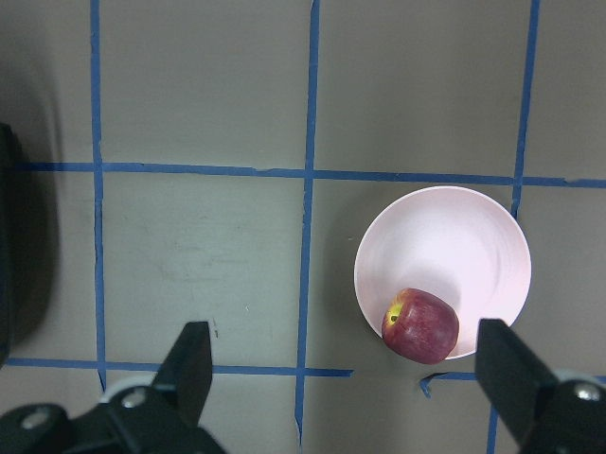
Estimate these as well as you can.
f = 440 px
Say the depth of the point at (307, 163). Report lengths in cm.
50.1 centimetres.
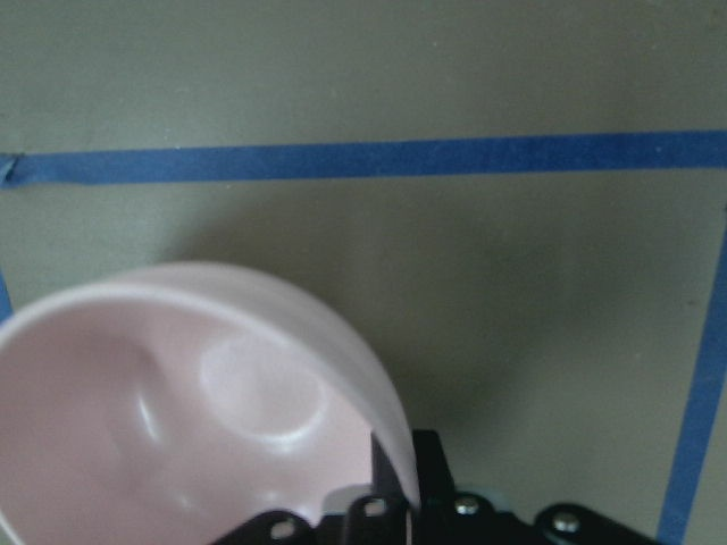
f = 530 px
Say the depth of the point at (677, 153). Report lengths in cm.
14.0 centimetres.
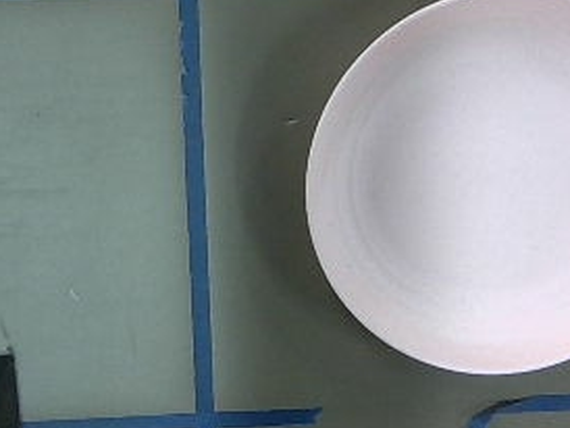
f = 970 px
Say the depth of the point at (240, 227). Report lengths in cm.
50.9 centimetres.
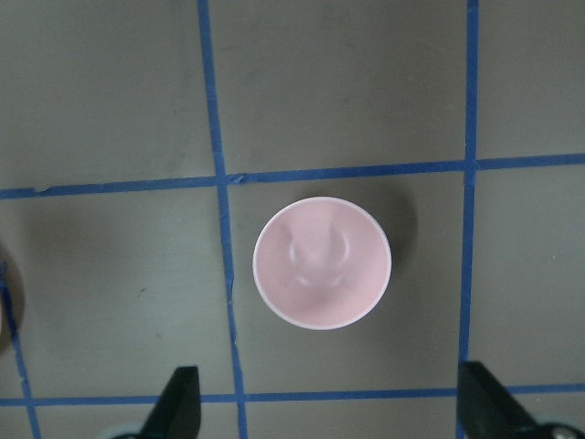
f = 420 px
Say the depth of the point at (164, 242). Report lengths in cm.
42.6 centimetres.
